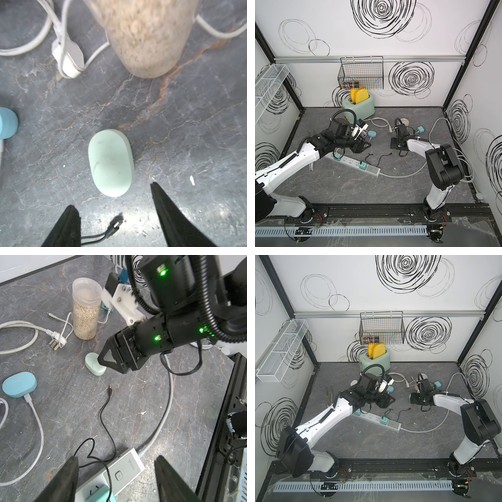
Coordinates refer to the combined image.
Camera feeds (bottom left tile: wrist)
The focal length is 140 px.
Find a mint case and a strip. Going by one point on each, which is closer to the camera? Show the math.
Mint case: at (94, 366), depth ≈ 35.5 cm
Strip: at (125, 468), depth ≈ 26.6 cm
Comparison: 26.6 < 35.5
Closer to the camera: strip
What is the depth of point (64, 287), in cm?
45.8
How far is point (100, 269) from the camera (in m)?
0.55
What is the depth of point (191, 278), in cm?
15.0
